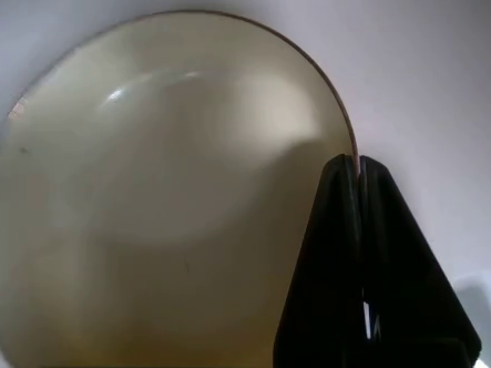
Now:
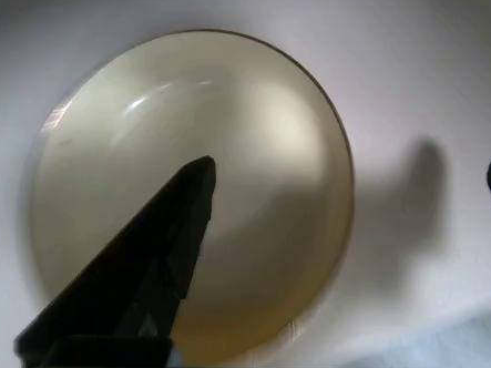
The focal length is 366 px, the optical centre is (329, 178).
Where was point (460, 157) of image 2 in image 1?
[466, 134]
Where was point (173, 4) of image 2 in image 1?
out of view
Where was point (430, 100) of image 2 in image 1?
[438, 68]
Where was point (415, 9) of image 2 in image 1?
out of view
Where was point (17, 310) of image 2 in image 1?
out of view
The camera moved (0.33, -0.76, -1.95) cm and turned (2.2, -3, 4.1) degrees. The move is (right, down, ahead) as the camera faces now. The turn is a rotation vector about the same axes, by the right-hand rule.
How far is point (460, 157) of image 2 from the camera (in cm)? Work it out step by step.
In image 1: (466, 134)
Lens distortion: small
Without the rotation = (466, 134) rotated by (-2.2, 3, -4.1) degrees = (485, 137)
Disparity in x = 485 - 460 = 25 px
Pixels from centre = 485 - 329 = 156 px
Depth = (focal length · move right - pixels from centre · move ahead) / disparity = (366 · 0.33 - 156 · (-1.95)) / 25 = (120.78 - (-304.2)) / 25 = 424.98 / 25 = 17.0 cm
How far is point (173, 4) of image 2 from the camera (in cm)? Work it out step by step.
In image 1: out of view, so can't triangulate
Depth ≈ 22.0 cm
